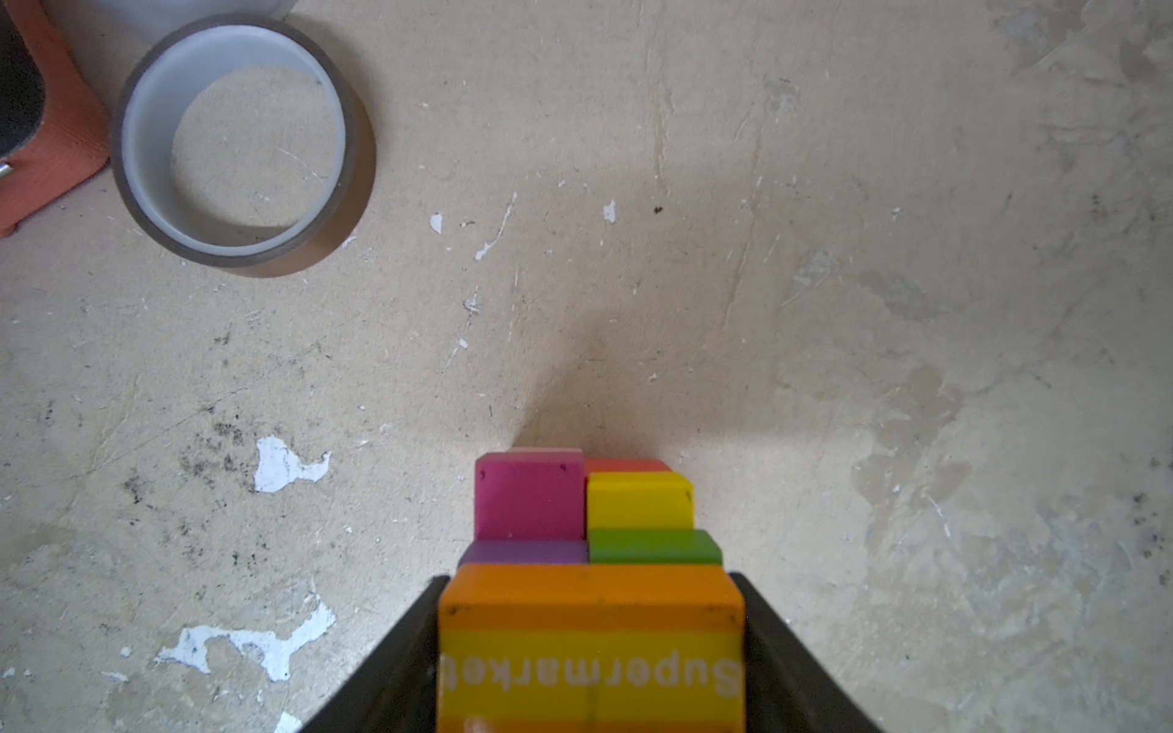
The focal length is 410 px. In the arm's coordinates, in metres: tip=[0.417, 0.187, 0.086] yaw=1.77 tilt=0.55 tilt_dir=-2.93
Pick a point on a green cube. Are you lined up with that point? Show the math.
Green cube: at (616, 545)
Where the gripper would land: (581, 600)
Gap right in the image: about 0.008 m
Gap up in the image: about 0.011 m
Image right, in the arm's axes = (cos(yaw), sin(yaw)) = (cos(1.77), sin(1.77)) = (-0.198, 0.980)
Image up, in the arm's axes = (-sin(yaw), cos(yaw)) = (-0.980, -0.198)
Move = gap right * image right + gap up * image up = 0.008 * (-0.198, 0.980) + 0.011 * (-0.980, -0.198) = (-0.012, 0.006) m
Target = tip + move = (0.417, 0.187) + (-0.012, 0.006) = (0.405, 0.193) m
Length of the move = sqrt((-0.012)^2 + 0.006^2) = 0.013 m
Lined up (within 0.02 m)? 0.013 < 0.02, so yes
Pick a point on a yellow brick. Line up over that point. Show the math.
Yellow brick: at (629, 499)
Where the gripper would land: (581, 600)
Gap right in the image: about 0.012 m
Gap up in the image: about 0.018 m
Image right, in the arm's axes = (cos(yaw), sin(yaw)) = (cos(1.77), sin(1.77)) = (-0.198, 0.980)
Image up, in the arm's axes = (-sin(yaw), cos(yaw)) = (-0.980, -0.198)
Move = gap right * image right + gap up * image up = 0.012 * (-0.198, 0.980) + 0.018 * (-0.980, -0.198) = (-0.020, 0.008) m
Target = tip + move = (0.417, 0.187) + (-0.020, 0.008) = (0.397, 0.195) m
Length of the move = sqrt((-0.020)^2 + 0.008^2) = 0.022 m
Lined up already (within 0.02 m)? 0.022 >= 0.02, so no
